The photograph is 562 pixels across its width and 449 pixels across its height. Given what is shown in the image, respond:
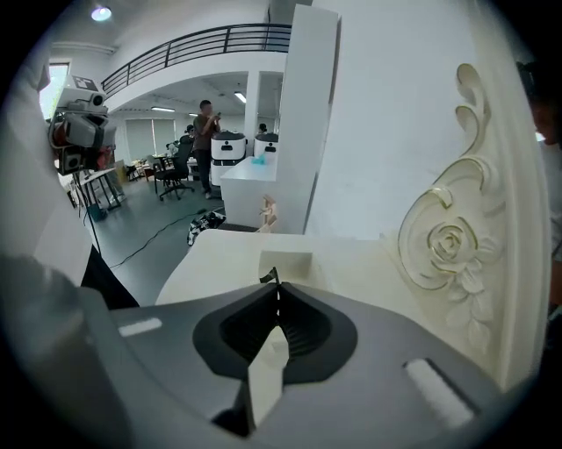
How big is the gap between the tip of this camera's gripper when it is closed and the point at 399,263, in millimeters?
215

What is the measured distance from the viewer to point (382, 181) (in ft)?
0.97

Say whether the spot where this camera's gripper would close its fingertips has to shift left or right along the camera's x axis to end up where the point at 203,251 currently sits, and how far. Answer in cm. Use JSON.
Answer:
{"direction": "left", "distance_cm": 19.5}

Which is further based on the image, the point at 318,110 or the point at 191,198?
the point at 191,198

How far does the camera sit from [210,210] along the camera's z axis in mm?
2028

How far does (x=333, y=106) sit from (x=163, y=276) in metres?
1.94

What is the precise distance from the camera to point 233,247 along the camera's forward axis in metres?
0.34

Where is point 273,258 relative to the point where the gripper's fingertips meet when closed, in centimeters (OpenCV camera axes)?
(-0.6, 1.7, 14.4)

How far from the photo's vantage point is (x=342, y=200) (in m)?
0.53

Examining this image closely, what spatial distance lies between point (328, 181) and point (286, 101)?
52.7cm

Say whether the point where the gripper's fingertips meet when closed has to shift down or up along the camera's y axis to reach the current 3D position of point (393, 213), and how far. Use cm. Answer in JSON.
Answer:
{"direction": "up", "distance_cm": 7.3}

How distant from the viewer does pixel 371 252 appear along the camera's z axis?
223mm

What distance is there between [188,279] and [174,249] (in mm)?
1480

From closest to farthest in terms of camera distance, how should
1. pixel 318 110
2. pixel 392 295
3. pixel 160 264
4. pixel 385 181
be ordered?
pixel 392 295, pixel 385 181, pixel 318 110, pixel 160 264

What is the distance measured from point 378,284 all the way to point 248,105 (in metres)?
3.36

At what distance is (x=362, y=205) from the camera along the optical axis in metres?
0.39

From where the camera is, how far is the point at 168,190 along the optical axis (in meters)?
2.26

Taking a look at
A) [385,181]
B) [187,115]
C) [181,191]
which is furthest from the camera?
[187,115]

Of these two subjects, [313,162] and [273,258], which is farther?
[313,162]

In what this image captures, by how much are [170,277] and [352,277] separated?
372 mm

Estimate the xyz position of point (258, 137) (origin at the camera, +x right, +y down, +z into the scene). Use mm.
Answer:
(-367, -1445, 2013)

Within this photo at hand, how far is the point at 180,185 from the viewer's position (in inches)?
97.23

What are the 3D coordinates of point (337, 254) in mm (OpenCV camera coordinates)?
(103, 59, 224)

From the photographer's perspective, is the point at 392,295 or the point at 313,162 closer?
the point at 392,295

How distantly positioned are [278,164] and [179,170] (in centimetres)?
256.9

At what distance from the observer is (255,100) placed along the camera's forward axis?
7.038 feet

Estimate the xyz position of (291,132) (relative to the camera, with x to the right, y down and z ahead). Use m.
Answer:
(0.070, -0.532, 0.699)
